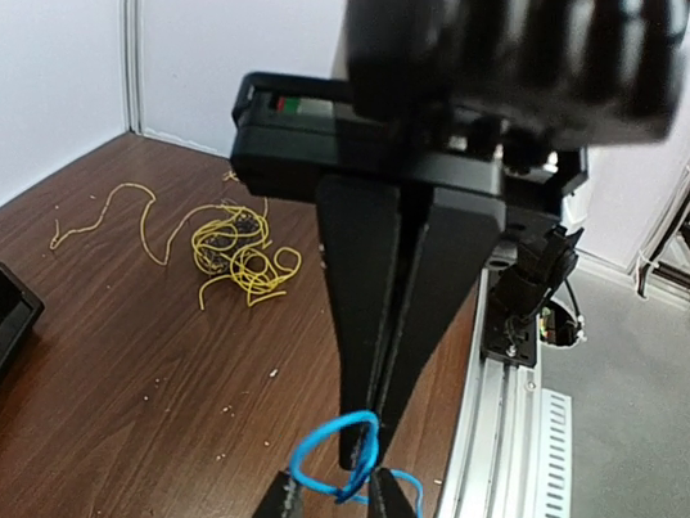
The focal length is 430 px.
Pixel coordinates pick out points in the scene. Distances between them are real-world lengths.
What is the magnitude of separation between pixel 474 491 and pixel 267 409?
0.200 m

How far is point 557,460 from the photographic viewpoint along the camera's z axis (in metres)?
0.361

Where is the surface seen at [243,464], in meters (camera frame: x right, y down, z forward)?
(-0.083, 0.170, 0.324)

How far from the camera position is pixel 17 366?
13.32 inches

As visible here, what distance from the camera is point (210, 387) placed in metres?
0.377

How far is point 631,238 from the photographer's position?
0.618 metres

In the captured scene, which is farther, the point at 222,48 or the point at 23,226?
the point at 222,48

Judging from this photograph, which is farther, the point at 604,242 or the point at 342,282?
the point at 604,242

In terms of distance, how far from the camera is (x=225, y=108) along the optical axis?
2.423 feet

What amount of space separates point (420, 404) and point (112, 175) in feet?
1.924

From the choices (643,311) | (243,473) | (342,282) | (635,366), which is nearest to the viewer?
(342,282)

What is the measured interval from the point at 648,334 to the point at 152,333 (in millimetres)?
662

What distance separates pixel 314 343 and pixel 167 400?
0.159 m

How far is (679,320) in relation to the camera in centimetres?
56.7

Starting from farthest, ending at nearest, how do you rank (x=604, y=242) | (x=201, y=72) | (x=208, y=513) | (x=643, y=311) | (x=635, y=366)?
(x=201, y=72) > (x=604, y=242) > (x=643, y=311) > (x=635, y=366) > (x=208, y=513)

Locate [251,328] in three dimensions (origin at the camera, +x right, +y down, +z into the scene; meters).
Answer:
(-0.098, 0.073, 0.442)

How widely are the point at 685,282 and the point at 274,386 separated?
2.604ft

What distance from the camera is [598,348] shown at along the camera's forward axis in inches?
19.47

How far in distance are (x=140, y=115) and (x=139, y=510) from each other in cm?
78.0

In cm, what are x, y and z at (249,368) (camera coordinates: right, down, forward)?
(-9.2, 10.6, 40.2)

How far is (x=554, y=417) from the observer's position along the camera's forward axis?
40.2 centimetres

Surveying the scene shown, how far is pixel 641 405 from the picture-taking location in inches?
16.67

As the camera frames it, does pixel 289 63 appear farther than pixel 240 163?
Yes
